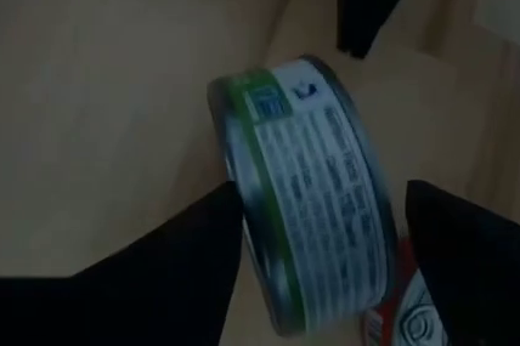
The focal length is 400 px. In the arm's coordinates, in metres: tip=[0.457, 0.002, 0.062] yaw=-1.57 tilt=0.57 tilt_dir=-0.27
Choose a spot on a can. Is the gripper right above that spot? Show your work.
Can: at (304, 171)
Where the gripper would land: (327, 198)
Error right in the picture: about -0.009 m
Error up in the picture: about 0.006 m
Picture right, in the arm's axes = (cos(yaw), sin(yaw)) = (cos(-1.57), sin(-1.57)) = (0.001, -1.000)
Picture up, in the arm's axes = (-sin(yaw), cos(yaw)) = (1.000, 0.001)
Move = error right * picture right + error up * picture up = -0.009 * (0.001, -1.000) + 0.006 * (1.000, 0.001) = (0.006, 0.009) m
Target = tip + move = (0.457, 0.002) + (0.006, 0.009) = (0.463, 0.011) m
Distance to move = sqrt(0.006^2 + 0.009^2) = 0.011 m
Lined up (within 0.02 m)? 0.011 < 0.02, so yes
